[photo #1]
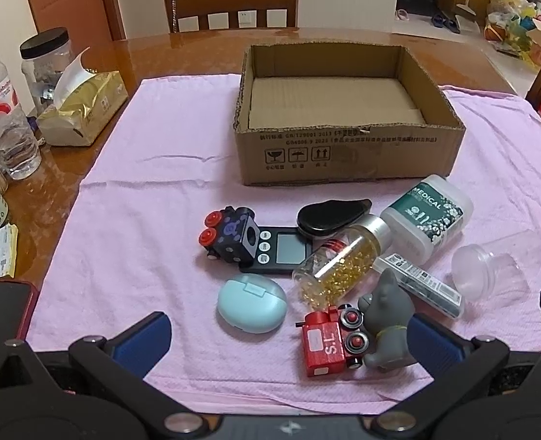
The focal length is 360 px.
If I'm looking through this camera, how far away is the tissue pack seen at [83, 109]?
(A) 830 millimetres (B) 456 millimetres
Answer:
B
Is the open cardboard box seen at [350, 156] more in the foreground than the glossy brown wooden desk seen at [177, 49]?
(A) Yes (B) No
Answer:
A
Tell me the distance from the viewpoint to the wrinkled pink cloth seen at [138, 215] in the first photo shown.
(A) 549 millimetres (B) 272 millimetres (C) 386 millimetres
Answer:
C
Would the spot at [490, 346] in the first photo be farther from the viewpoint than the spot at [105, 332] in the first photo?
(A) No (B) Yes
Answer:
A
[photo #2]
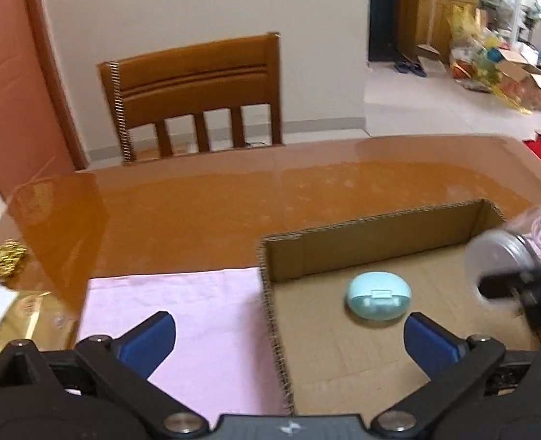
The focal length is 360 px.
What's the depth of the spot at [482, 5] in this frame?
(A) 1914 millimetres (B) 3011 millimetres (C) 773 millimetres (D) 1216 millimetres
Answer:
B
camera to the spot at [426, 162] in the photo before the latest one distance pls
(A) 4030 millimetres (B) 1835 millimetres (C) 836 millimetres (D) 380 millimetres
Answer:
D
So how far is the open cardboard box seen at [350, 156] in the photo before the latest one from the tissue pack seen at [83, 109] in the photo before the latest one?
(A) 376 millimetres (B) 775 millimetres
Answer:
A
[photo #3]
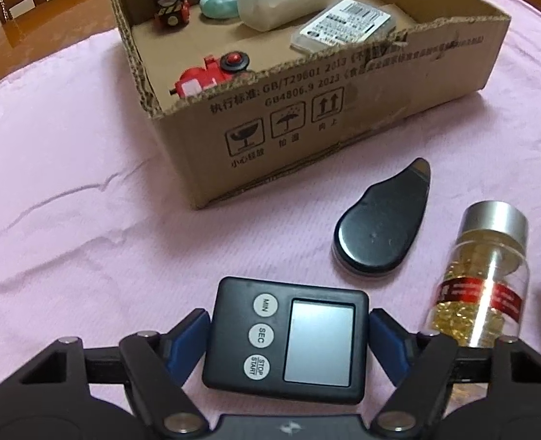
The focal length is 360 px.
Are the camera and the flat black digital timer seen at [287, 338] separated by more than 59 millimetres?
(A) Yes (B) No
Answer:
A
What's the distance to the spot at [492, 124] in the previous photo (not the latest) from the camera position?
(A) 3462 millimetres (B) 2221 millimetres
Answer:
B
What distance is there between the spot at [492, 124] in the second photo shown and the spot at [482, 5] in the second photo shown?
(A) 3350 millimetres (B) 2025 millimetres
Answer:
B
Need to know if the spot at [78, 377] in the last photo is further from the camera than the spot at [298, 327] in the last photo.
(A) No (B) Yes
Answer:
A
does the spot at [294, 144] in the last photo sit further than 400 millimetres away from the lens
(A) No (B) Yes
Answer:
A
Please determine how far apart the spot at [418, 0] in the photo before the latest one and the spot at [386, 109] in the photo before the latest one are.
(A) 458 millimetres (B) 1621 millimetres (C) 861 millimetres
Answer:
B
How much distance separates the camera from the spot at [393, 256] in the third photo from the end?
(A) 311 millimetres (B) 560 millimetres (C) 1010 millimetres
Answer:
A
